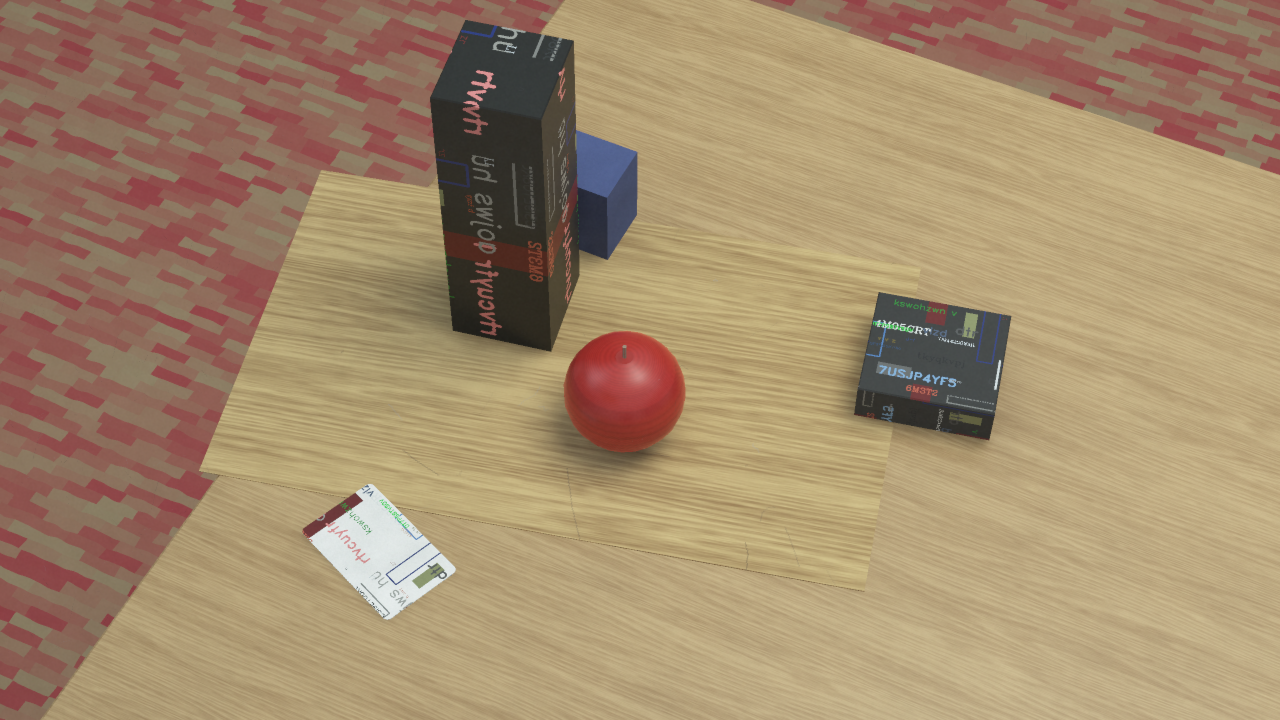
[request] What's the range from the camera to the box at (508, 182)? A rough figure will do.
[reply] 1.3 m from the camera.
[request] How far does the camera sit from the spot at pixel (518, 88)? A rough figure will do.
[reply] It's 1.3 m away.
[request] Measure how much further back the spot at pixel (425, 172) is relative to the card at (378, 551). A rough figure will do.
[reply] It's 1.4 m farther away.
